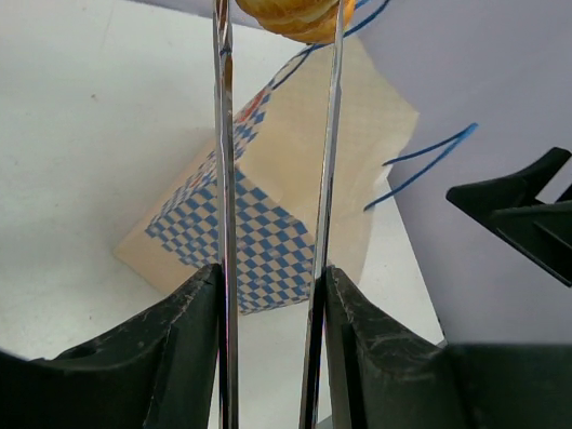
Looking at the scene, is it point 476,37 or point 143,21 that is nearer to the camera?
point 143,21

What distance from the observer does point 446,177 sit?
0.885m

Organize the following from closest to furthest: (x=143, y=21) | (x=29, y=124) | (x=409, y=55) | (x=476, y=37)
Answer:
(x=29, y=124) < (x=143, y=21) < (x=476, y=37) < (x=409, y=55)

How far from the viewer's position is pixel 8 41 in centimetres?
52.4

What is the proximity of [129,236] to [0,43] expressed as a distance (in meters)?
0.285

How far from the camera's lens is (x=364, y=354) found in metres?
0.072

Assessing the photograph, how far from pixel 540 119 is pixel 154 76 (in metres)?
0.657

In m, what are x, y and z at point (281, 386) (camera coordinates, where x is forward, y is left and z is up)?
(0.608, 0.006, -0.250)

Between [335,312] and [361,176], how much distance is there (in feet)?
1.170

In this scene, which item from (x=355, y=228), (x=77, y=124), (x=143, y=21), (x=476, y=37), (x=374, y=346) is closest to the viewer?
(x=374, y=346)

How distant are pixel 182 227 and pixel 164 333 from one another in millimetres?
328

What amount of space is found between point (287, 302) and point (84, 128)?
35.0 centimetres

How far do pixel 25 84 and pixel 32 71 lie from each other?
0.073 ft

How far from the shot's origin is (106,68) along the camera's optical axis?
1.955 feet

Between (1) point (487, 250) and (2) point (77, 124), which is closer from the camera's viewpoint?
(2) point (77, 124)

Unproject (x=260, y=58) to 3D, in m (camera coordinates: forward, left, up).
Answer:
(0.807, 0.048, 0.292)

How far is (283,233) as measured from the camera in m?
0.357

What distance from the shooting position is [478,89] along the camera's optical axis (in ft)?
2.673

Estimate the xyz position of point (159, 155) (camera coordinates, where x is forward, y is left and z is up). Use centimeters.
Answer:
(60.5, 17.9, 8.4)

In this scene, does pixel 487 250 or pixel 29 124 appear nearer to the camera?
pixel 29 124

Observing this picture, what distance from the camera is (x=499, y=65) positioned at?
784 millimetres

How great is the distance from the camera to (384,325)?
0.297 ft

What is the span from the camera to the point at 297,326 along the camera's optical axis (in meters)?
0.659
